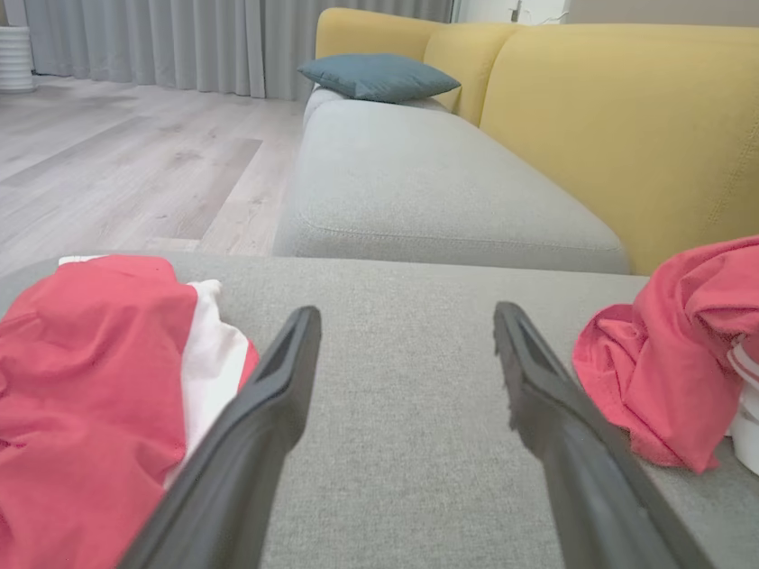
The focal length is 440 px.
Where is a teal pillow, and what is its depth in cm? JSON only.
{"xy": [374, 77], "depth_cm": 159.2}
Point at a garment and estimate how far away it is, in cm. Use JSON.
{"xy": [751, 349], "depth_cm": 22.6}
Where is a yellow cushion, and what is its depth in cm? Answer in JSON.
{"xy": [718, 133], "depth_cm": 61.1}
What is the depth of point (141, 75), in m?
3.243
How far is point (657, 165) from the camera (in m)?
0.718
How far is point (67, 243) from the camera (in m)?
1.111
